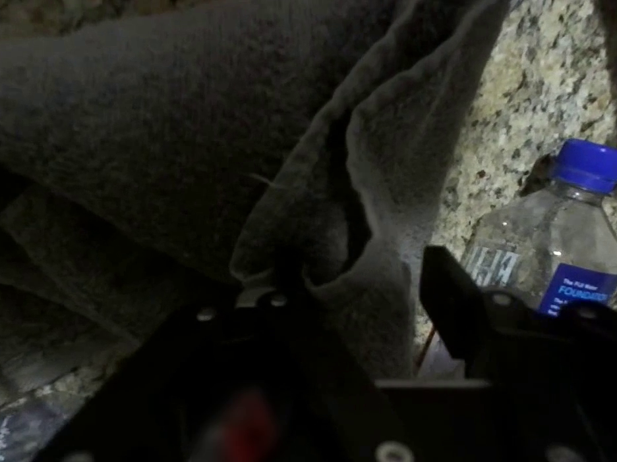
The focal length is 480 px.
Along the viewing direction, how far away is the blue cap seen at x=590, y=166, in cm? about 24.8cm
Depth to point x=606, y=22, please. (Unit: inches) about 10.7in
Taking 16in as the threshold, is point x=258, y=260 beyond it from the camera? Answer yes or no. no
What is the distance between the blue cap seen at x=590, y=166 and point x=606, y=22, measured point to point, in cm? about 8.7cm
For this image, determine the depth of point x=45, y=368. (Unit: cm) about 22.0cm
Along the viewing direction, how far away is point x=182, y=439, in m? about 0.098m
